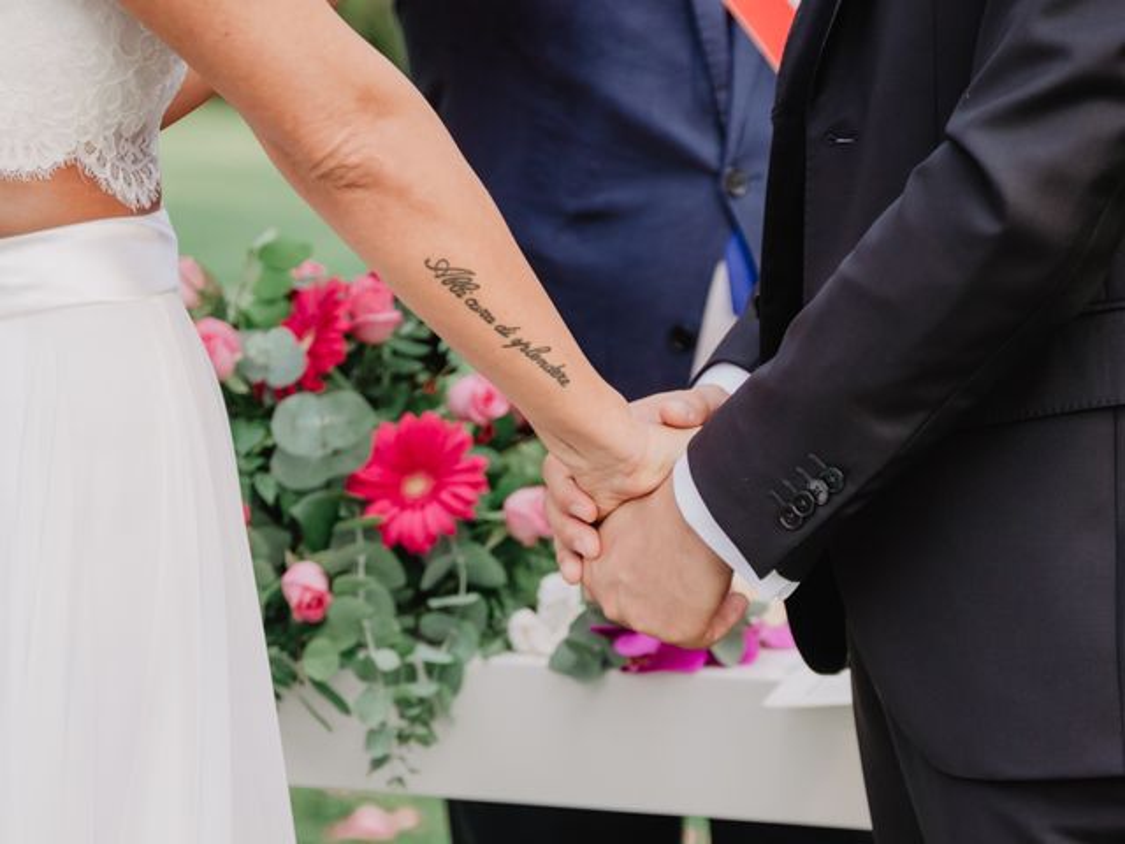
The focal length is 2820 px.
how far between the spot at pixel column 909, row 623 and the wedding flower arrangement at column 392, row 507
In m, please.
0.74

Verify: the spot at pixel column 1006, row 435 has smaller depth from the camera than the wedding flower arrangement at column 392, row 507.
Yes.

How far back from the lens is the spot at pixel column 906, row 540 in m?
1.61

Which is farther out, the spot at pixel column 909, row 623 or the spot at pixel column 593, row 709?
spot at pixel column 593, row 709

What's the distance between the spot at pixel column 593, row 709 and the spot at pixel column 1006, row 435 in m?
0.69

